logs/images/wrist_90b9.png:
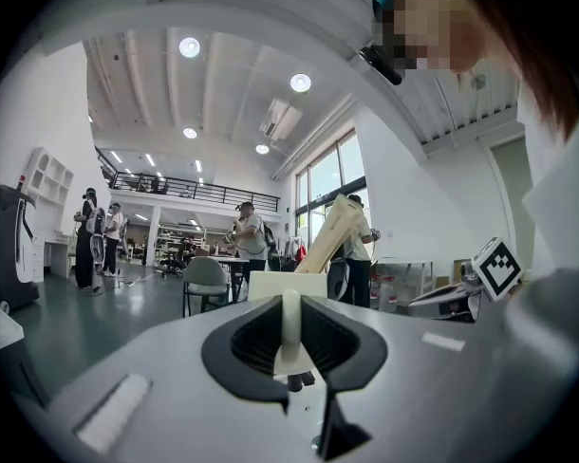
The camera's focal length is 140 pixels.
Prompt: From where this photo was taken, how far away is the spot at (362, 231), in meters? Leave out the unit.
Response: 1.47

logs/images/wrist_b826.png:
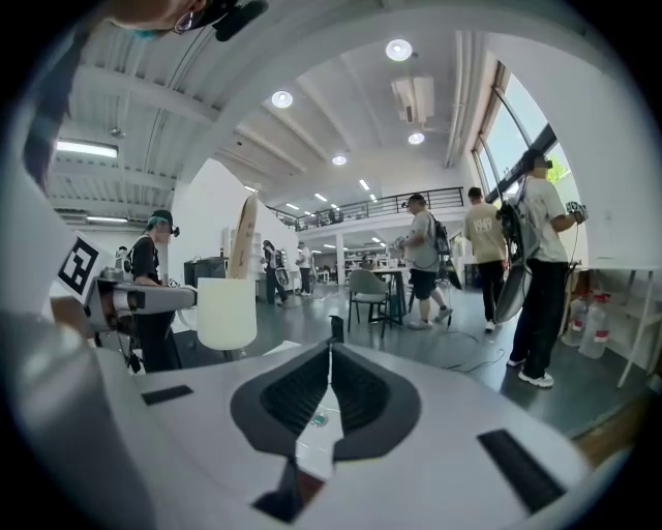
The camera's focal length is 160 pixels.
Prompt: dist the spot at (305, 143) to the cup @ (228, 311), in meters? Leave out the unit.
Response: 7.91

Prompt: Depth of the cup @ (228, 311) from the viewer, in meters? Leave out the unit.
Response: 0.19

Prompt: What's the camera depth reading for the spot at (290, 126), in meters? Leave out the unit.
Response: 4.63

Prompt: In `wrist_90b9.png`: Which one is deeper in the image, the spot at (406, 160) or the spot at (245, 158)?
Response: spot at (245, 158)

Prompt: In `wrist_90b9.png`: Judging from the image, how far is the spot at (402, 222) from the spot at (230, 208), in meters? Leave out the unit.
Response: 5.92

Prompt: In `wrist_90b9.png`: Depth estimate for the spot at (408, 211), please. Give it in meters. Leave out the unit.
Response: 2.11

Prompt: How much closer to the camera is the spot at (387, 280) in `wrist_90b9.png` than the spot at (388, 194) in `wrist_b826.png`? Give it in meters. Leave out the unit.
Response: 4.23

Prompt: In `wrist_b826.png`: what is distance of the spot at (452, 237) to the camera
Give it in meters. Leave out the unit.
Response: 6.19

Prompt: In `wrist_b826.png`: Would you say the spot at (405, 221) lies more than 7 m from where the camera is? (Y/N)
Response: N

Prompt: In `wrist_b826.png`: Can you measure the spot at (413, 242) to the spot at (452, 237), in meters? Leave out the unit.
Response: 6.47

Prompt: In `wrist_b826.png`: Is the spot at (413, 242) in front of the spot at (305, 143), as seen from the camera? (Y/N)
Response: Y

